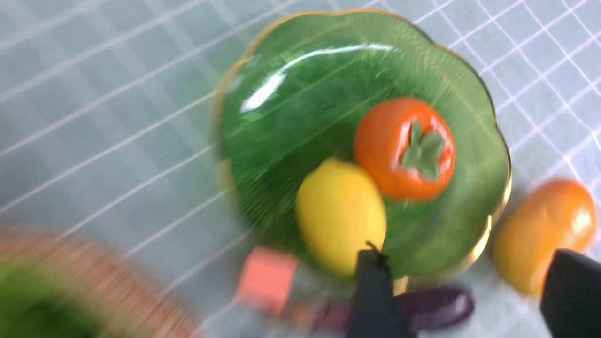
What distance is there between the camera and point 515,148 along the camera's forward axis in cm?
41.2

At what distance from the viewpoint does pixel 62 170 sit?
326 mm

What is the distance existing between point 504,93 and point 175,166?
12.62 inches

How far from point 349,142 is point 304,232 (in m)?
0.100

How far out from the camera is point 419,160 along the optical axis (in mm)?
314

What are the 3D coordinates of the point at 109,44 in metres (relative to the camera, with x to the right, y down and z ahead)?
(-0.156, -0.104, 0.343)

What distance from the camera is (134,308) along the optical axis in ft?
0.780

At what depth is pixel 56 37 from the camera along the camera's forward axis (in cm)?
33.7

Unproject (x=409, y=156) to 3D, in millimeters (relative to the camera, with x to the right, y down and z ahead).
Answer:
(78, -13, 312)

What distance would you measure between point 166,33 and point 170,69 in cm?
3.3

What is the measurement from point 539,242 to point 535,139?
0.125m

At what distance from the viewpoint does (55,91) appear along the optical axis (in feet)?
1.087

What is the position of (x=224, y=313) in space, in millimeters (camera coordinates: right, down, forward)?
(-61, 109, 331)

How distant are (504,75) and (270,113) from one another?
242mm

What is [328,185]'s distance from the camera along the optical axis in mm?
307

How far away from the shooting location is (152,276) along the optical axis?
323 millimetres

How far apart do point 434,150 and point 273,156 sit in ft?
0.420

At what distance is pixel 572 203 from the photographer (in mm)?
349
